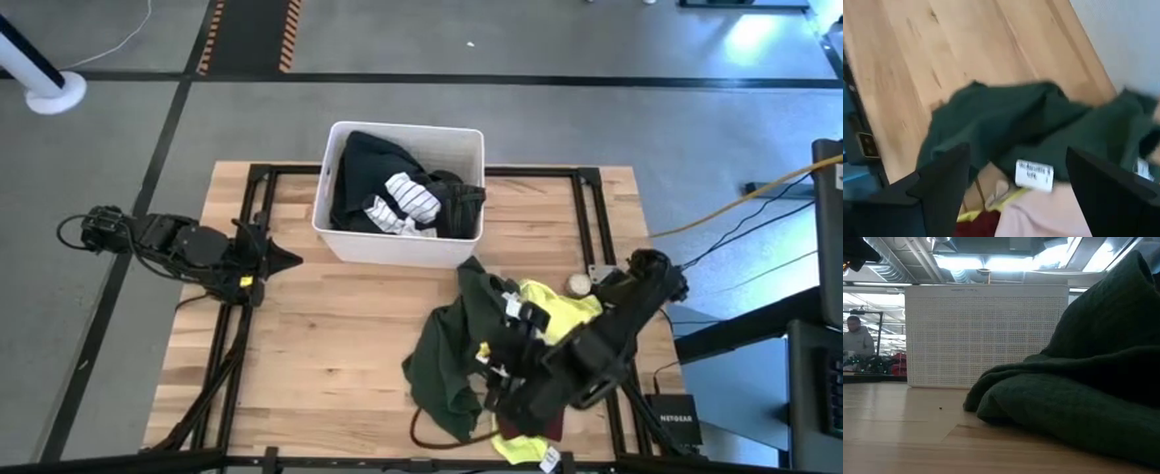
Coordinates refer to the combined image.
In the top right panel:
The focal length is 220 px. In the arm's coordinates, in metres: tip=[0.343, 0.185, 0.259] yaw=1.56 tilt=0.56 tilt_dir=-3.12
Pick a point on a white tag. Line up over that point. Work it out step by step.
White tag: at (1034, 172)
Going straight down, the gripper lands at: (1009, 163)
Error right in the picture ≈ 0.032 m
Error up in the picture ≈ -0.013 m
Picture right, in the arm's axes = (cos(yaw), sin(yaw)) = (cos(1.56), sin(1.56)) = (0.011, 1.000)
Picture up, in the arm's axes = (-sin(yaw), cos(yaw)) = (-1.000, 0.011)
Move = error right × picture right + error up × picture up = 0.032 × (0.011, 1.000) + (-0.013) × (-1.000, 0.011) = (0.013, 0.032) m
Target = tip + move = (0.343, 0.185) + (0.013, 0.032) = (0.356, 0.217) m
Distance to move = √(0.013² + 0.032²) = 0.035 m
Lined up before moving (within 0.02 m)? 0.035 ≥ 0.02, so no
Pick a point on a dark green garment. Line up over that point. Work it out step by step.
Dark green garment: at (1033, 127)
Going straight down, the gripper lands at: (1009, 163)
Error right in the picture ≈ 0.037 m
Error up in the picture ≈ 0.053 m
Picture right, in the arm's axes = (cos(yaw), sin(yaw)) = (cos(1.56), sin(1.56)) = (0.011, 1.000)
Picture up, in the arm's axes = (-sin(yaw), cos(yaw)) = (-1.000, 0.011)
Move = error right × picture right + error up × picture up = 0.037 × (0.011, 1.000) + 0.053 × (-1.000, 0.011) = (-0.053, 0.038) m
Target = tip + move = (0.343, 0.185) + (-0.053, 0.038) = (0.290, 0.223) m
Distance to move = √((-0.053)² + 0.038²) = 0.065 m
Lined up before moving (within 0.02 m)? 0.065 ≥ 0.02, so no
